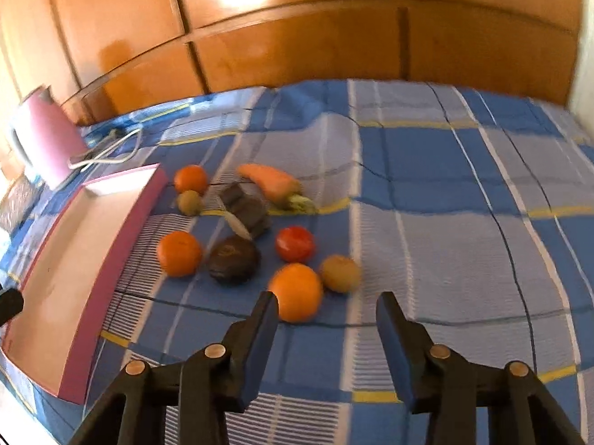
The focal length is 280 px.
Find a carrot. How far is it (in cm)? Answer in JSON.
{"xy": [271, 179], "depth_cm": 25.4}
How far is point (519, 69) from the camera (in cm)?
36.8
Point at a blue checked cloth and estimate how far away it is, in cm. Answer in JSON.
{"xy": [467, 190], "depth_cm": 24.4}
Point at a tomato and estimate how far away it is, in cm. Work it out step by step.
Position in the image: (294, 243)
Edge pixels: (274, 244), (316, 244)
Span in the image = 316 − 274 = 42 px
Actual span ≈ 3.2 cm
Distance from the camera = focal length × actual span ÷ span in the image = 280 × 3.2 ÷ 42 = 21.3 cm
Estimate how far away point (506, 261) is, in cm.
18.4
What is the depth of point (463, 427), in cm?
4.5
